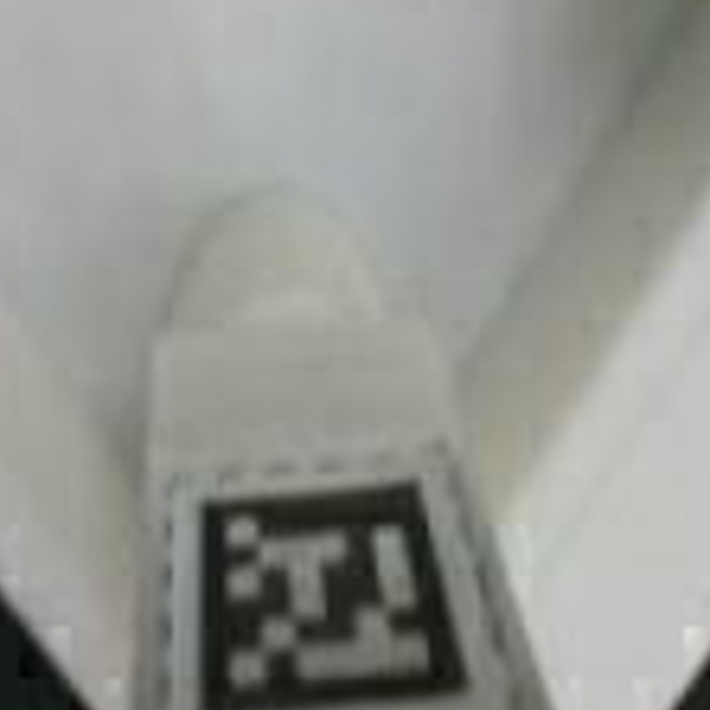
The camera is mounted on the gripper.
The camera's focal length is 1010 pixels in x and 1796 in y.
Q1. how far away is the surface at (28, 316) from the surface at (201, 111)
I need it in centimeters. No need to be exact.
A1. 3 cm

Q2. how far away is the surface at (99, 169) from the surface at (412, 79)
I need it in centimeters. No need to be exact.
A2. 4 cm

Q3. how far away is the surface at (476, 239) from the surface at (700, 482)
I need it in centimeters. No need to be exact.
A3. 4 cm

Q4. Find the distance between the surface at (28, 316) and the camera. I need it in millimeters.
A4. 135 mm

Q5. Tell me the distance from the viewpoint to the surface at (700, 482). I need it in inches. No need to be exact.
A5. 5 in

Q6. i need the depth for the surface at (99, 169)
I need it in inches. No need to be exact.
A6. 5 in

